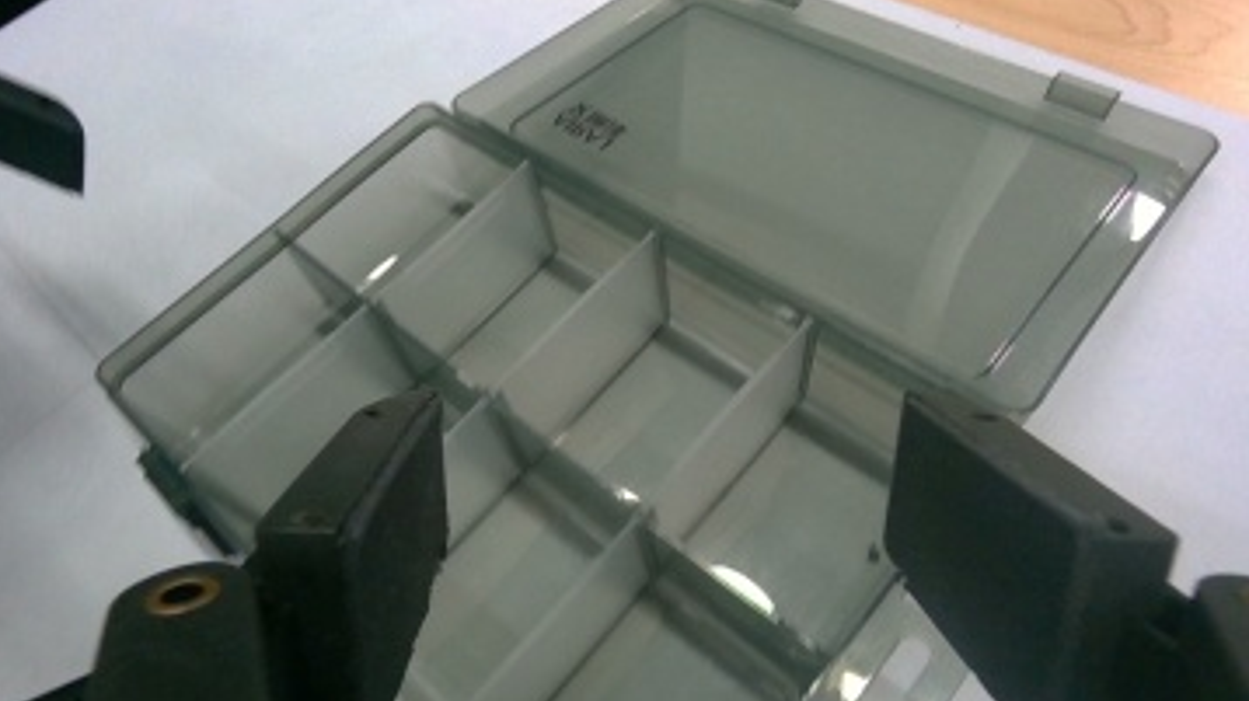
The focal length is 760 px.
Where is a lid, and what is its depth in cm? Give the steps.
Location: (936, 190)
Opposite edges: (566, 36), (1119, 279)
Apparent size = √((1119 − 566)² + (279 − 36)²) = 604 px
Physical size ≈ 21.2 cm
Depth = focal length × physical size ÷ apparent size = 760 × 21.2 ÷ 604 = 26.7 cm
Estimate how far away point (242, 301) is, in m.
0.229
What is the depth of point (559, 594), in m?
0.200
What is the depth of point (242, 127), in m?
0.319
